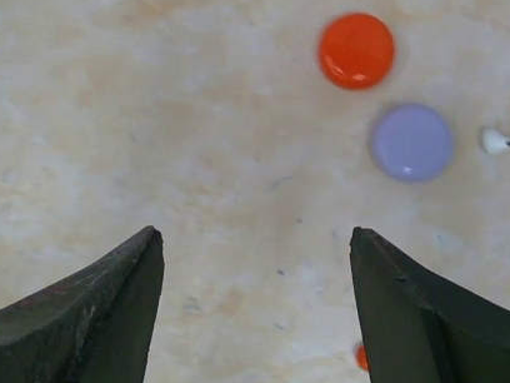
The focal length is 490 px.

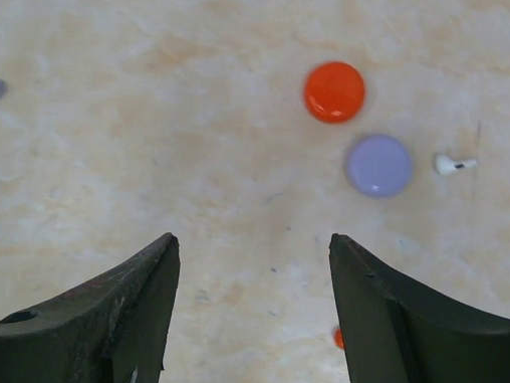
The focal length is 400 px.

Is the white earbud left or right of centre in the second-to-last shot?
Right.

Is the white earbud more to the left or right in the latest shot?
Right.

